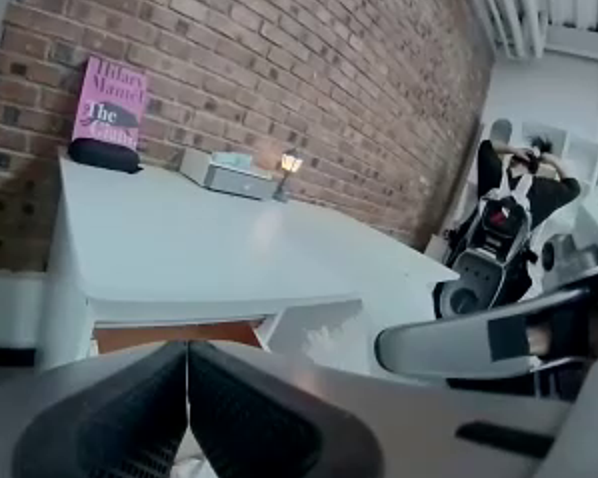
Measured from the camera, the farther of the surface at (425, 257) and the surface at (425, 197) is the surface at (425, 197).
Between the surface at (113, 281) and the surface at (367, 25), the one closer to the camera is the surface at (113, 281).
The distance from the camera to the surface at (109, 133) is 0.56 m.
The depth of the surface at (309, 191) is 1.31 m.
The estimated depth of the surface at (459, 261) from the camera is 1.97 m.
